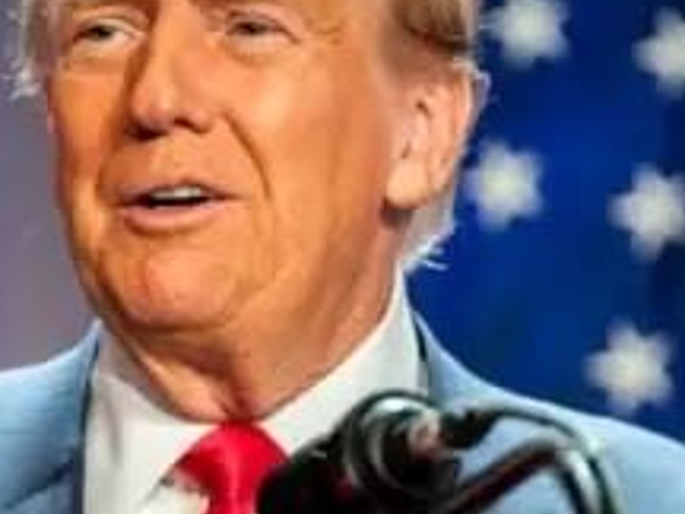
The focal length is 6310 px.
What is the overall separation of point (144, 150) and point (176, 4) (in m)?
0.14

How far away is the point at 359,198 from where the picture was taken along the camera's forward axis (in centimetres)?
428

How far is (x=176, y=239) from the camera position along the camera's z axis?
4069 millimetres

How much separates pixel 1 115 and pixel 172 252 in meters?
1.66

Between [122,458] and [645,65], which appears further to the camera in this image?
[645,65]

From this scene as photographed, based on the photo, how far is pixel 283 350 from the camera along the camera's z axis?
4.23 metres

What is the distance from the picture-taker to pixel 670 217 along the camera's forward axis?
5.69 m

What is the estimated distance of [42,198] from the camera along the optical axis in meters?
5.70

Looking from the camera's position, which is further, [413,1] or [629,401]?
[629,401]

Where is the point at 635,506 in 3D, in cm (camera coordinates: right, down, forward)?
(20, 17, 436)

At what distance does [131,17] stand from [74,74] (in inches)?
2.2

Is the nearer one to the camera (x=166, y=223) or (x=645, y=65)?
(x=166, y=223)

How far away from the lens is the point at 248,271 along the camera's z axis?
4121 mm

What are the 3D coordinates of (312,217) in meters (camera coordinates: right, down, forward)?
(-0.02, -0.03, 4.18)

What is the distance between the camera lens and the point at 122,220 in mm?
4077

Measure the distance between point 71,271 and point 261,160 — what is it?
1.59 m

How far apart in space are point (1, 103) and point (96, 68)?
60.3 inches

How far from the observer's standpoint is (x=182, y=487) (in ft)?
13.8

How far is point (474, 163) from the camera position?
18.7 ft

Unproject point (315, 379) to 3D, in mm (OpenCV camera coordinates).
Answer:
(-18, 83, 4309)

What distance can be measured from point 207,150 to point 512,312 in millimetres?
1647
